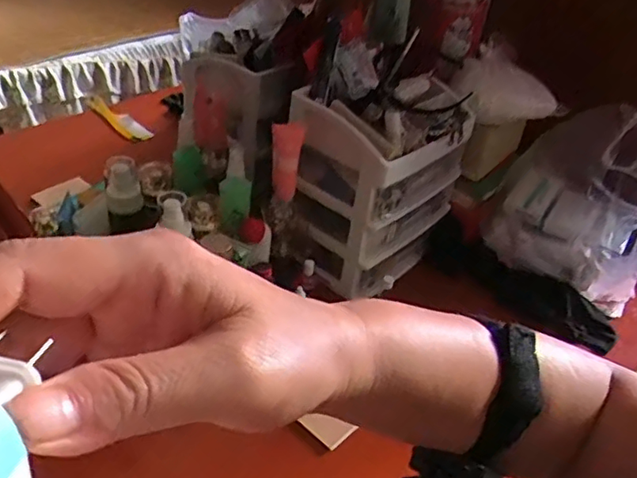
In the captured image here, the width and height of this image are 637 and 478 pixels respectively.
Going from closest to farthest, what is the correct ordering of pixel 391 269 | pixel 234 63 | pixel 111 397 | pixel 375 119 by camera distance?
1. pixel 111 397
2. pixel 375 119
3. pixel 234 63
4. pixel 391 269

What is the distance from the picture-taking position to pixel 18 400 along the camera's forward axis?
0.127 metres

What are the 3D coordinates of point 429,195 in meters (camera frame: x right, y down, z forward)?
(0.179, -0.071, 0.928)

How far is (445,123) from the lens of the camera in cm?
79.7

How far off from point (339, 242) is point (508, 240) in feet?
1.013

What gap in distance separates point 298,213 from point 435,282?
0.263 m

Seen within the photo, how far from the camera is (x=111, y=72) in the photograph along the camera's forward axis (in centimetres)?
239.2

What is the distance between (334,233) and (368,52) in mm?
261

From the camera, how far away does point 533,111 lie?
995mm

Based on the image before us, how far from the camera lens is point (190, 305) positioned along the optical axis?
0.165 meters

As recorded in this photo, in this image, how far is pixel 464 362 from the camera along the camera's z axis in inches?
9.88

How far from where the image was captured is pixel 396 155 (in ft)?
2.465

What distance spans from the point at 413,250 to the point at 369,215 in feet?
0.511

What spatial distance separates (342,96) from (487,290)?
1.319 ft

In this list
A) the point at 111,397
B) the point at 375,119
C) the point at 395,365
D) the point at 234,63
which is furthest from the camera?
the point at 234,63

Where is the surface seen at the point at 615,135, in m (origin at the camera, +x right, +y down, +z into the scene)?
(0.472, -0.164, 0.917)

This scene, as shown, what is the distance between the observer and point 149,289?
16.1 cm

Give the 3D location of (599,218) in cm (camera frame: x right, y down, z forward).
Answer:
(42.2, -3.1, 86.5)

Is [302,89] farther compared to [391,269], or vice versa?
[391,269]

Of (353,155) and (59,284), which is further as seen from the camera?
(353,155)

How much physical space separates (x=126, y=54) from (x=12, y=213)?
2.155m

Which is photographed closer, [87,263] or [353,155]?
[87,263]

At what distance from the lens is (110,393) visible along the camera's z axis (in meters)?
0.139
